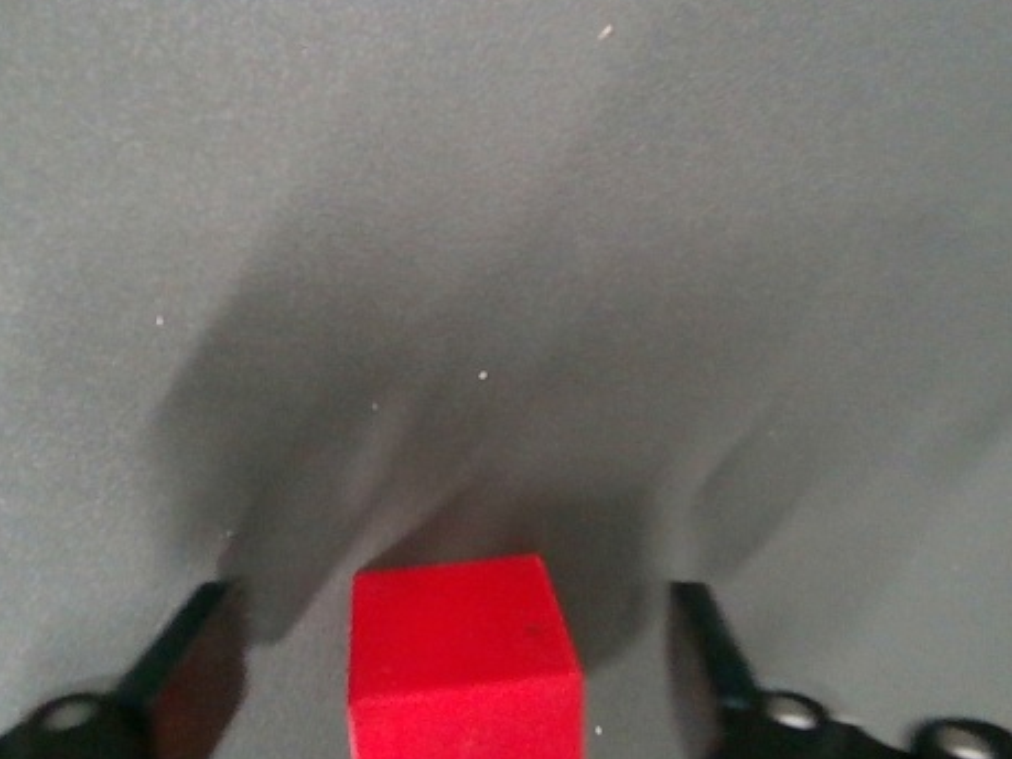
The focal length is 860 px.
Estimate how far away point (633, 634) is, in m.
0.167
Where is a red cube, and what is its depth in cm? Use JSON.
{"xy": [461, 700], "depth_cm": 12.2}
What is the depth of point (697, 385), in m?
0.154
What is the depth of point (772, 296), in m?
0.152
